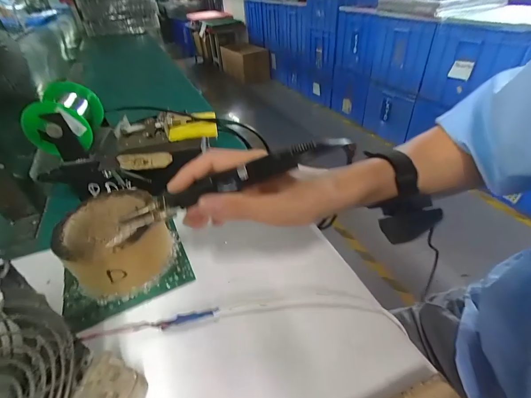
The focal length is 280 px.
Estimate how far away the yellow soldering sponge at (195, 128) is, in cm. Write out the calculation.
Endpoints: (168, 129), (216, 124)
True span ≈ 6.8 cm
Apparent span = √((216 - 168)² + (129 - 124)²) = 48 px
Depth = focal length · true span / apparent span = 280 · 6.8 / 48 = 39.7 cm
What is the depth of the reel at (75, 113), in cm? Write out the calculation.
Endpoints: (20, 117), (104, 117)
True span ≈ 10.7 cm
Apparent span = 104 - 20 = 84 px
Depth = focal length · true span / apparent span = 280 · 10.7 / 84 = 35.7 cm
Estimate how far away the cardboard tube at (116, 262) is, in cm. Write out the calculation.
Endpoints: (52, 252), (152, 198)
True span ≈ 11.7 cm
Apparent span = √((152 - 52)² + (252 - 198)²) = 114 px
Depth = focal length · true span / apparent span = 280 · 11.7 / 114 = 28.7 cm
